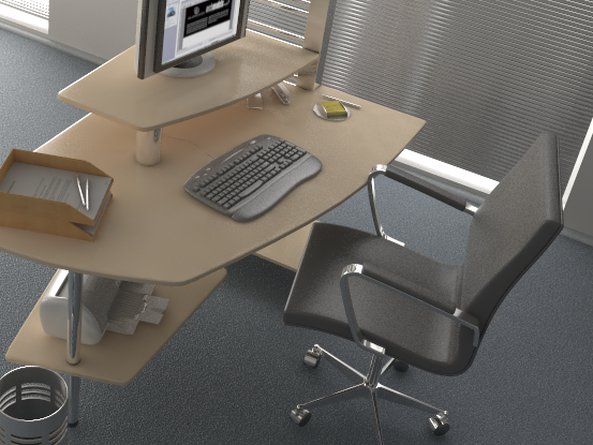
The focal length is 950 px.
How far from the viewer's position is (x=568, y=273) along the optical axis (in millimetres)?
4102

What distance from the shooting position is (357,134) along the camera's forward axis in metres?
3.31

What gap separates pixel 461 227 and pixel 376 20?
99cm

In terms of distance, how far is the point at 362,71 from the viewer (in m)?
4.45

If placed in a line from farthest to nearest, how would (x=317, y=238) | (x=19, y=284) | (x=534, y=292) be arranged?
1. (x=534, y=292)
2. (x=19, y=284)
3. (x=317, y=238)

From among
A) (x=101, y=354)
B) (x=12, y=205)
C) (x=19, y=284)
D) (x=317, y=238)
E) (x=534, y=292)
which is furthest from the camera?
(x=534, y=292)

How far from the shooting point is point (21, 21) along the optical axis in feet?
16.9

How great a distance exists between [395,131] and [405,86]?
1.08 m

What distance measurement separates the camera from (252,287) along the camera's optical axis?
370cm

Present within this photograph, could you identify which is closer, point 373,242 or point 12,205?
point 12,205

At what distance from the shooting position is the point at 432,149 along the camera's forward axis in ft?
14.8

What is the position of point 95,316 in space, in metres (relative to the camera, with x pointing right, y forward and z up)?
(-0.61, 2.87, -0.29)

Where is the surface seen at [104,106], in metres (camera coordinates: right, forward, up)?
(-0.60, 2.91, 0.36)

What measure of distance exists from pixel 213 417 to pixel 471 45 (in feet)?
6.63

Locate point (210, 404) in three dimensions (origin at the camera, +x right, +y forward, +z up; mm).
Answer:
(-287, 3188, -608)

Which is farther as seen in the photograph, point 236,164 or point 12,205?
point 236,164

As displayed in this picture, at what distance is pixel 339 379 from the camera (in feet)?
11.1

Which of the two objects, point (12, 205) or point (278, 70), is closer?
point (12, 205)

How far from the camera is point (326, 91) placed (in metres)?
3.53

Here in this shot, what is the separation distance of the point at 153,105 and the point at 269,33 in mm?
1724

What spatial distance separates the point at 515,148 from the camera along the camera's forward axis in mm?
4323

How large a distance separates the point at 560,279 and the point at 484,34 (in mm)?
1073

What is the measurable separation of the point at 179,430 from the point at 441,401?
93 centimetres
